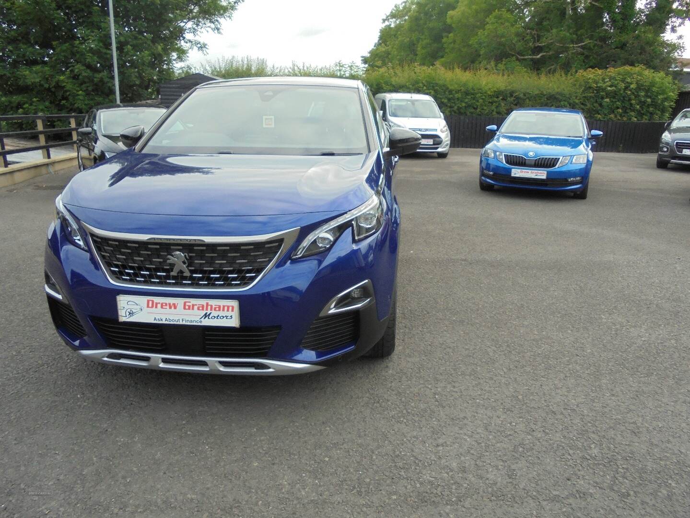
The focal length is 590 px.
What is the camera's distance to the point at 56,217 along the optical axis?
3010 mm

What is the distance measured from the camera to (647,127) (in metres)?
22.5

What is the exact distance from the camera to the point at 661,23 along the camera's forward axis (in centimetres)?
3306

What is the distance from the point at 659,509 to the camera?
7.38 ft

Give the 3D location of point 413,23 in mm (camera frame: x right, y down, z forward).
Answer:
(7544, -25928, 64688)

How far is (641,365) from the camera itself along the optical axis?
3.53 meters

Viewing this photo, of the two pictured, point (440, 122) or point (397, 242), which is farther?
point (440, 122)

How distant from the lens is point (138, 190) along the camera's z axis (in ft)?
9.70

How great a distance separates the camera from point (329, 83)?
4.66m

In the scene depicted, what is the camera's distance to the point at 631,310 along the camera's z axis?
452 centimetres

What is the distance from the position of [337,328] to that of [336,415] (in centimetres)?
45

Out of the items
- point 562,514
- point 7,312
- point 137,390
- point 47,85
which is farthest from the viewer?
point 47,85

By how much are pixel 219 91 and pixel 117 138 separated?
684 cm

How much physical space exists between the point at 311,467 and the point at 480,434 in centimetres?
82

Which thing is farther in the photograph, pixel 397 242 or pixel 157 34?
pixel 157 34

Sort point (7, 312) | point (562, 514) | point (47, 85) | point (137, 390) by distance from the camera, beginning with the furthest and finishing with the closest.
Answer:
1. point (47, 85)
2. point (7, 312)
3. point (137, 390)
4. point (562, 514)

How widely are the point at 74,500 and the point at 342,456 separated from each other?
107cm

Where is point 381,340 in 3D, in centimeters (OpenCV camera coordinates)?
(21, 47, 341)

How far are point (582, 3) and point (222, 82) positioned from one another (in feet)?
117

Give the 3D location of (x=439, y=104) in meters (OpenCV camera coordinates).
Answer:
(3.69, -6.00, 22.88)

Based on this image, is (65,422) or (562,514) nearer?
(562,514)

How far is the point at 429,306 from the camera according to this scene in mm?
4520

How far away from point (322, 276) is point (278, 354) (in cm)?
42
